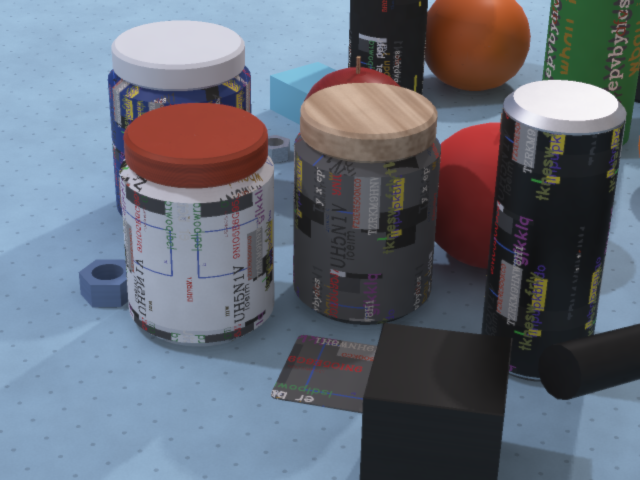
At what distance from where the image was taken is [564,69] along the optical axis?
784 mm

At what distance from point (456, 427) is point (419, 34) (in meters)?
0.421

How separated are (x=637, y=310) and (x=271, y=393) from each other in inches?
7.95

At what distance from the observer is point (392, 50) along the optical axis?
2.768 feet

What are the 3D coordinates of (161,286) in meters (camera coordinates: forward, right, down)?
(0.592, -0.075, 0.022)

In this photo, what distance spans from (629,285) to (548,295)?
0.123 m

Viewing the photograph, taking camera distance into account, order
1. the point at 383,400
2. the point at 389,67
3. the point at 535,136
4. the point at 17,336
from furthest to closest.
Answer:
1. the point at 389,67
2. the point at 17,336
3. the point at 535,136
4. the point at 383,400

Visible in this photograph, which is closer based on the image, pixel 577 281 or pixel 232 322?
pixel 577 281

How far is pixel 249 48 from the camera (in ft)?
3.179

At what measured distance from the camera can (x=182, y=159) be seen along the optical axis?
0.561m

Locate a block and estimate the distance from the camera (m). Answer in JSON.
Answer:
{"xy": [434, 405], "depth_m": 0.482}

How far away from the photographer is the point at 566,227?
546 mm

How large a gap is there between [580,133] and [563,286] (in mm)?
75

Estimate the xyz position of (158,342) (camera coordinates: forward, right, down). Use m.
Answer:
(0.614, -0.079, 0.050)

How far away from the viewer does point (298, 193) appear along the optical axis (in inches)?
24.15

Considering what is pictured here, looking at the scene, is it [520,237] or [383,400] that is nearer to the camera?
[383,400]

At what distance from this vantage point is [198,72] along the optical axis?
65.7 cm

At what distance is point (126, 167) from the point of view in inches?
23.22
